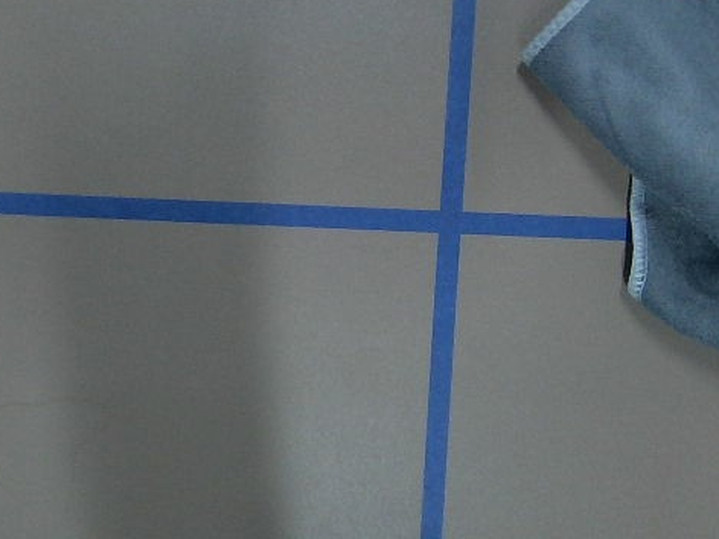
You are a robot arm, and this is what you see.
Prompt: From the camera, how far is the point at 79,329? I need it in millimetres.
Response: 319

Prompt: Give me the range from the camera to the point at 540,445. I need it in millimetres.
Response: 330

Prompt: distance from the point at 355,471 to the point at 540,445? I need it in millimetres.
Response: 85

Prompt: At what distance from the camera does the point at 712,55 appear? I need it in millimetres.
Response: 307

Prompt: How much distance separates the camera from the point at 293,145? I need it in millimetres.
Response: 312

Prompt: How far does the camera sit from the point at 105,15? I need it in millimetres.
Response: 304

